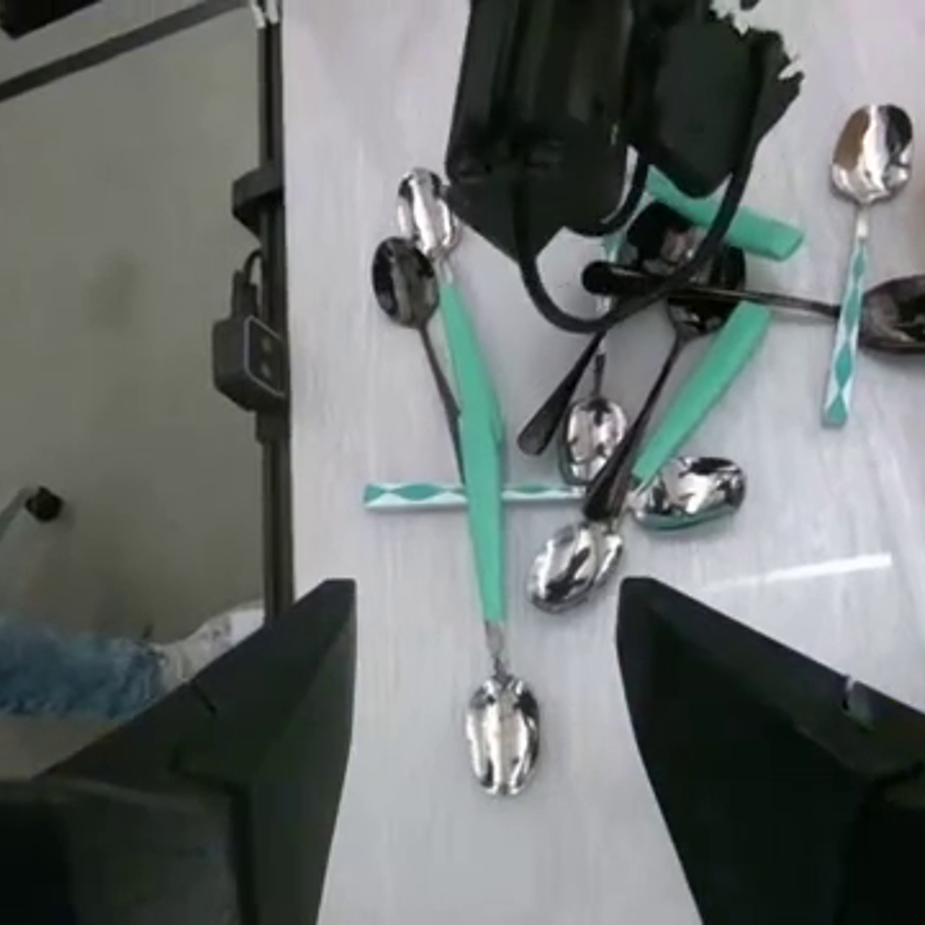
> Is there more horizontal room between the utensil at [877, 137] and the left edge of the photo than between it and the right edge?
Yes
> Which side edge of the image is the silverware at [404, 273] not nearer to than the utensil at [877, 137], left or right?
Right
